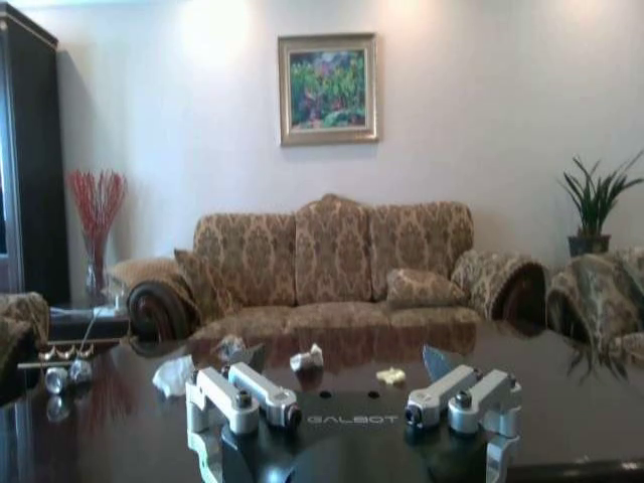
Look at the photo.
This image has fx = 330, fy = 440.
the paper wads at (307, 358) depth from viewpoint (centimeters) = 95
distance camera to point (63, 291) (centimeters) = 259
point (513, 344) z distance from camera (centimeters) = 108
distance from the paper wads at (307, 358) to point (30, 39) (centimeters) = 291
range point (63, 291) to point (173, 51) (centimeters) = 169
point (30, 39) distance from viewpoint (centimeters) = 240
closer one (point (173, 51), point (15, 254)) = point (15, 254)
